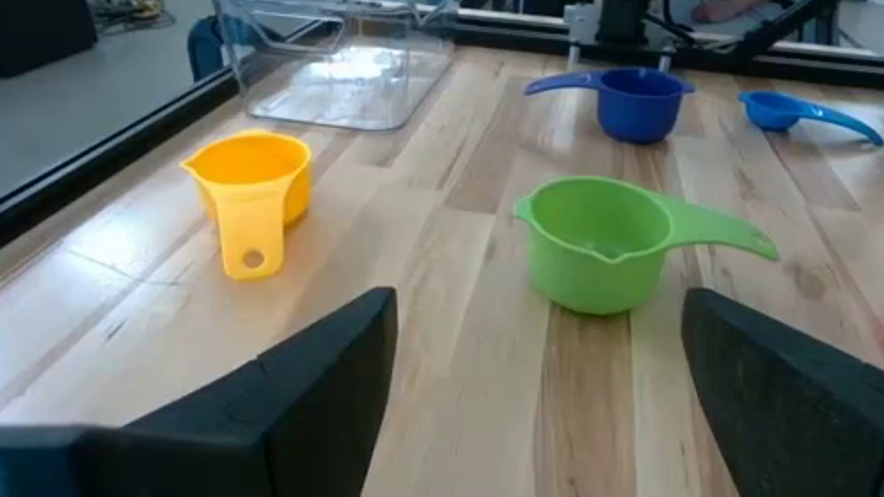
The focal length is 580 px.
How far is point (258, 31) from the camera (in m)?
0.45
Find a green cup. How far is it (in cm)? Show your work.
Pixel: (607, 226)
Edge pixels: (530, 260), (721, 213)
Apparent span = sqrt((721 - 530)**2 + (260 - 213)**2) = 197 px
True span ~ 11.1 cm
Distance from the camera = focal length * true span / apparent span = 580 * 11.1 / 197 = 32.7 cm
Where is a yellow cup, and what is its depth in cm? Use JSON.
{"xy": [249, 167], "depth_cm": 38.4}
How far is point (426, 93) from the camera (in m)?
0.57
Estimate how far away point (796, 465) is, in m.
0.07
